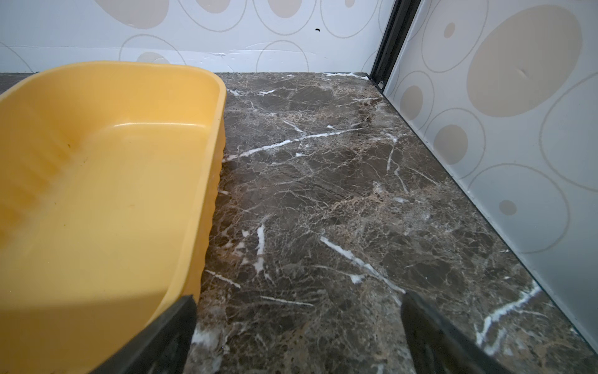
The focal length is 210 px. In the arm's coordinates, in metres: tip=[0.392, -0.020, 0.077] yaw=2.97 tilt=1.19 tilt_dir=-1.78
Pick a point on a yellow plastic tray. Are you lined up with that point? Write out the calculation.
Yellow plastic tray: pixel (113, 131)
Going straight down, the gripper lands at: (288, 330)
Gap right in the picture: about -0.197 m
Gap up in the picture: about 0.171 m
Picture right, in the arm's axes = (cos(yaw), sin(yaw)) = (cos(2.97), sin(2.97)) = (-0.985, 0.171)
Picture up, in the arm's axes = (-sin(yaw), cos(yaw)) = (-0.171, -0.985)
Move = gap right * picture right + gap up * picture up = -0.197 * (-0.985, 0.171) + 0.171 * (-0.171, -0.985) = (0.165, -0.202) m
Target = tip + move = (0.392, -0.020) + (0.165, -0.202) = (0.557, -0.222) m
Length of the move = sqrt(0.165^2 + (-0.202)^2) = 0.261 m
Lined up (within 0.02 m)? 0.261 >= 0.02, so no
